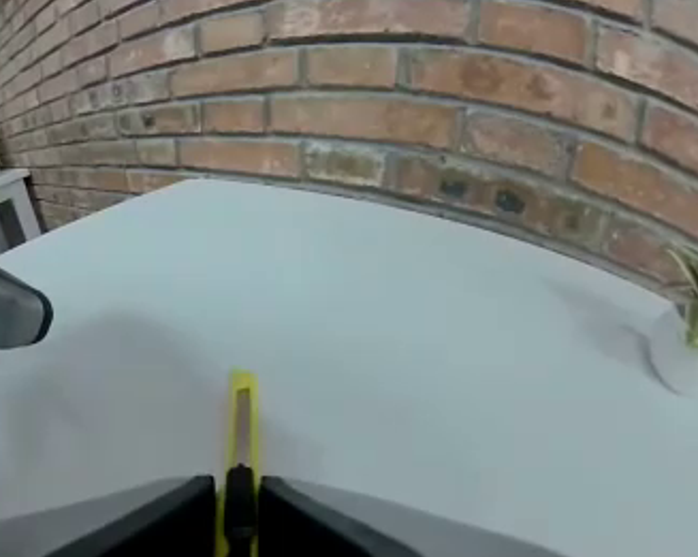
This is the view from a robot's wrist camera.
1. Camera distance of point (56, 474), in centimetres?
Approximately 8.3 centimetres.
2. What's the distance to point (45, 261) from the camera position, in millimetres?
Approximately 224 millimetres.
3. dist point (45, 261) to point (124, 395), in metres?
Approximately 0.220 metres.
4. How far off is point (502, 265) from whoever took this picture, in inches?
Approximately 12.0 inches.
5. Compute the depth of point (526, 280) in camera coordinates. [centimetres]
Approximately 28.5 centimetres.
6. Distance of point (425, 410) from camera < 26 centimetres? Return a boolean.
True
